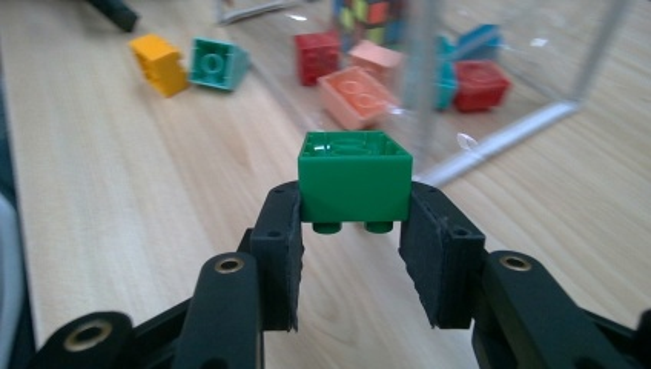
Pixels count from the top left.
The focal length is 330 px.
Prompt: The surface at (x=69, y=145) is how far from the camera?
[a] 32.5 cm
[b] 21.7 cm
Response: [b]

Prompt: The green brick at (x=353, y=185) is how far from the camera?
[a] 5.7 cm
[b] 9.2 cm
[c] 14.9 cm
Response: [b]

Prompt: The surface at (x=203, y=31) is how far from the camera?
[a] 103.8 cm
[b] 56.0 cm
[c] 192.6 cm
[d] 30.2 cm
Response: [d]

Prompt: The surface at (x=361, y=163) is how far from the camera?
[a] 4.3 cm
[b] 2.0 cm
[c] 9.1 cm
[d] 1.0 cm
Response: [c]

Prompt: The surface at (x=446, y=262) is how far from the camera?
[a] 5.0 cm
[b] 7.1 cm
Response: [b]

Prompt: The surface at (x=229, y=143) is how far from the camera?
[a] 14.9 cm
[b] 22.2 cm
Response: [b]

Prompt: How long would a straight line from the surface at (x=69, y=145) to the green brick at (x=353, y=185) be?
[a] 45.3 cm
[b] 21.6 cm
[c] 10.3 cm
Response: [b]

